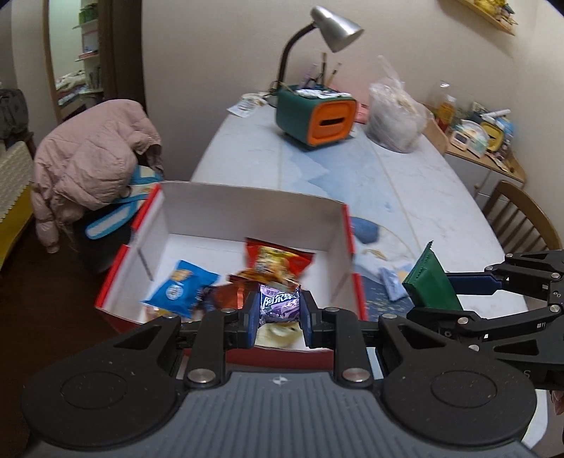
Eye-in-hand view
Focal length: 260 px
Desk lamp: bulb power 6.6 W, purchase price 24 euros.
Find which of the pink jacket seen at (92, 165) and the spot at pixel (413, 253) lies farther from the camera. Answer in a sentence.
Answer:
Measured from the camera, the farther of the pink jacket seen at (92, 165) and the spot at pixel (413, 253) is the pink jacket seen at (92, 165).
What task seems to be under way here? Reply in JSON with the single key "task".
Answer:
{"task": "sorting snack packets into or out of a box"}
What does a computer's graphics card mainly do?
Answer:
Renders images for the display
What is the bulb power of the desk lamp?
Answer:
The desk lamp's bulb power is 6.6 W.
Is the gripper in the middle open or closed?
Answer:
It looks closed around a small packet.
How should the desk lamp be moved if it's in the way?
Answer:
Gently, holding it steady by its base
